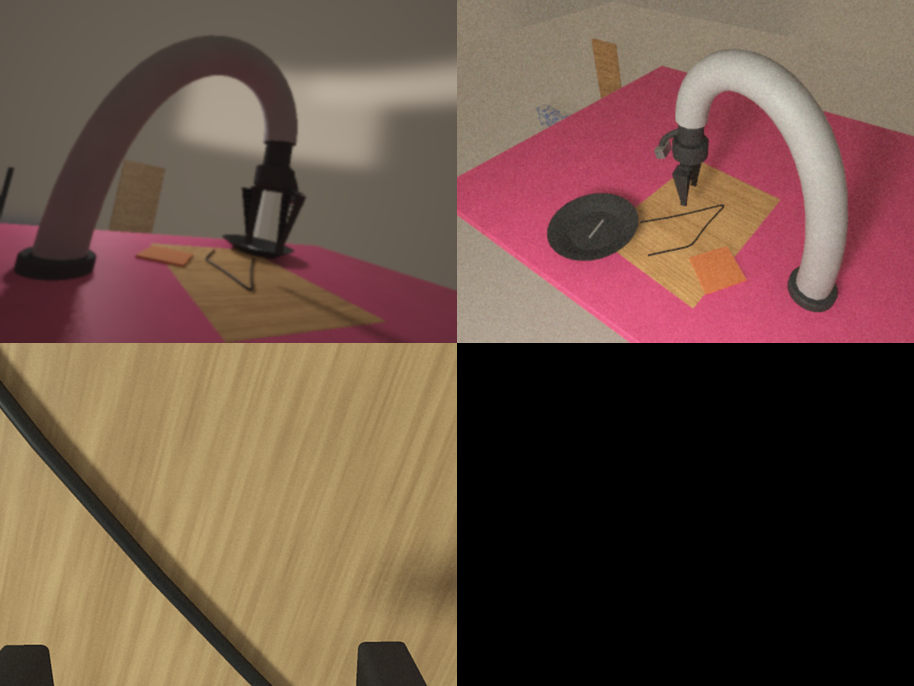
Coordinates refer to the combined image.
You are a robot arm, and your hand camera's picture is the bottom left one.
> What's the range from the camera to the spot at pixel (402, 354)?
13.4 centimetres.
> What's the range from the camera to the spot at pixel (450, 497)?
14.5 centimetres.
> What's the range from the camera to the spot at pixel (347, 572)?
15.2 centimetres.
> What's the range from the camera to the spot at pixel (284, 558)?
15.2 centimetres.
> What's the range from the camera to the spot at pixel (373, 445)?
14.1 centimetres.
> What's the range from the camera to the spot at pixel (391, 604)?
15.5 centimetres.
